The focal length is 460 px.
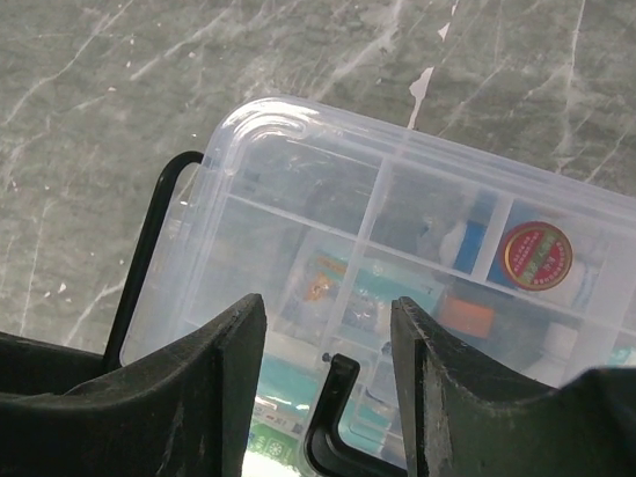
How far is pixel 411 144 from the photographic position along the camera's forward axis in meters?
0.161

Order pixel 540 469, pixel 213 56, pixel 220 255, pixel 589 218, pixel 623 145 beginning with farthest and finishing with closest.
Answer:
pixel 213 56 > pixel 623 145 > pixel 220 255 > pixel 589 218 > pixel 540 469

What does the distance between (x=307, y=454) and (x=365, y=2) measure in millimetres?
266

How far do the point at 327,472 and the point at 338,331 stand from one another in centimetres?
4.8

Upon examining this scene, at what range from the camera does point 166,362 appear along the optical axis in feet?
0.300

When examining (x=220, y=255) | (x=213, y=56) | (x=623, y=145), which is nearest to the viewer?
(x=220, y=255)

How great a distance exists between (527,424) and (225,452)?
0.260ft

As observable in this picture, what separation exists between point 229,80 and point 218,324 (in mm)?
232

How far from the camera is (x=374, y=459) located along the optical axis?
15.2 centimetres

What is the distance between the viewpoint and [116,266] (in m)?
0.321

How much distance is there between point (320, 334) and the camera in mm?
161

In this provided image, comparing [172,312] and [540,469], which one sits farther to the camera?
[172,312]

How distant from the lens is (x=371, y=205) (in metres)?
0.166

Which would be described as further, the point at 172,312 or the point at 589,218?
the point at 172,312

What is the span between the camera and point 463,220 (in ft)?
0.524

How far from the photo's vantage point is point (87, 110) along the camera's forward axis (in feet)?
1.080

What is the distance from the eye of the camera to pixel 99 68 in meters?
0.328

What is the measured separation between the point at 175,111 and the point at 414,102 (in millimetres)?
160

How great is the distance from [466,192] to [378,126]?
40 mm

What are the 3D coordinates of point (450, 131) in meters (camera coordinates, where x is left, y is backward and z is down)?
(-0.082, -0.279, -0.066)

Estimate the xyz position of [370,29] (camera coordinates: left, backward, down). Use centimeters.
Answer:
(-3.3, -29.1, -13.3)

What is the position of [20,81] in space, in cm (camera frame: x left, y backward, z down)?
(21.4, -34.1, -11.3)

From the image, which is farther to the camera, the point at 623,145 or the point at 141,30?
the point at 141,30
